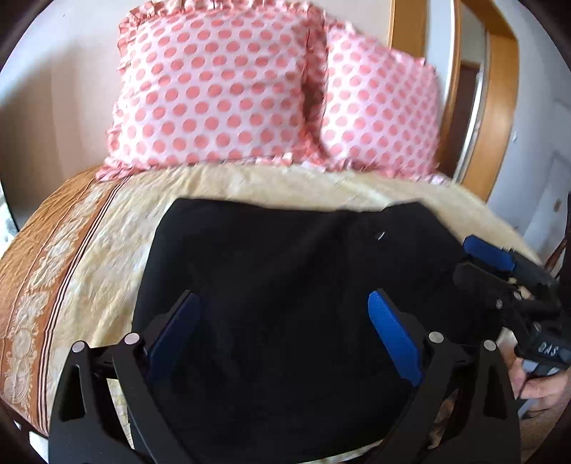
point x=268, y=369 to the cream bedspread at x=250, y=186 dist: 11 inches.
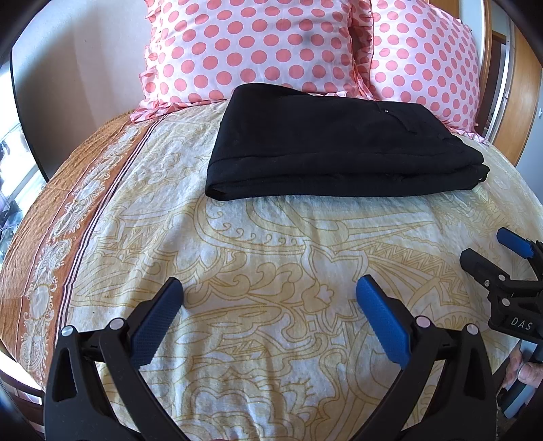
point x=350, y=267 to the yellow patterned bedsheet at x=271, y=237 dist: 2 inches.
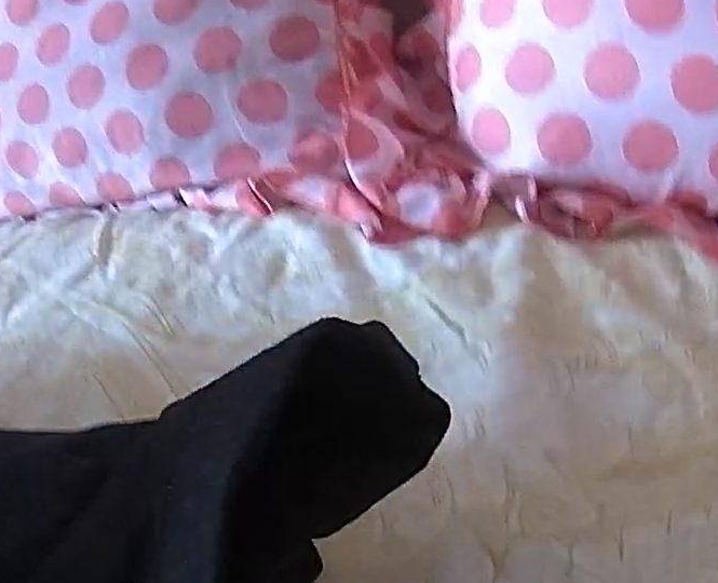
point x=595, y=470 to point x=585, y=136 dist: 7 inches.
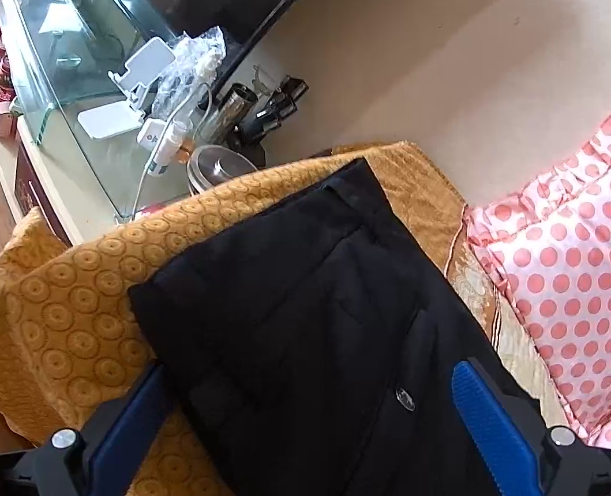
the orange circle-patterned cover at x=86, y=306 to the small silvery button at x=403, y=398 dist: 5 inches.
